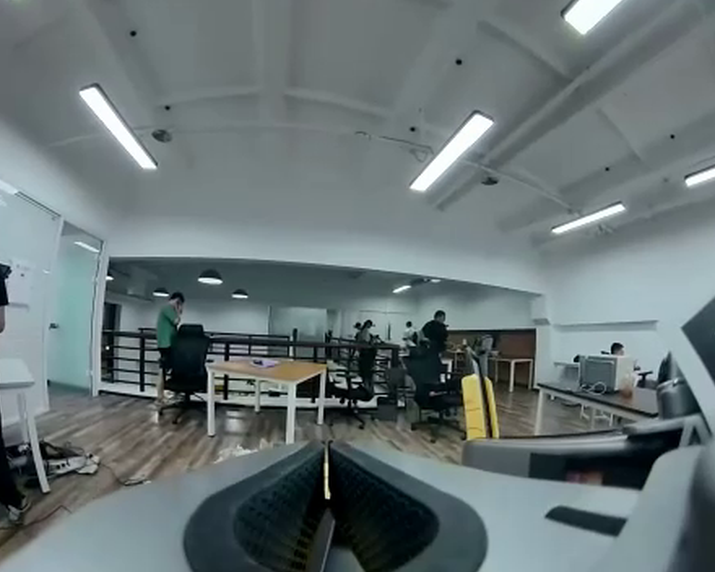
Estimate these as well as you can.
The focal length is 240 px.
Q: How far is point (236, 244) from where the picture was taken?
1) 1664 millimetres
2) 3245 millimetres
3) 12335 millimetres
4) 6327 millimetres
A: 2)
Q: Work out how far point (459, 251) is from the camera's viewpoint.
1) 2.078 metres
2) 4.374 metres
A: 2)
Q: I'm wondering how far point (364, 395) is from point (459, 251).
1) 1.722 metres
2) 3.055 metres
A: 2)
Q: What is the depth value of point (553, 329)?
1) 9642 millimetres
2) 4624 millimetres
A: 2)
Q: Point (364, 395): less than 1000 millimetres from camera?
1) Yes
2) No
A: 2)
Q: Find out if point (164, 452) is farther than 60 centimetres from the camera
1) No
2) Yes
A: 2)
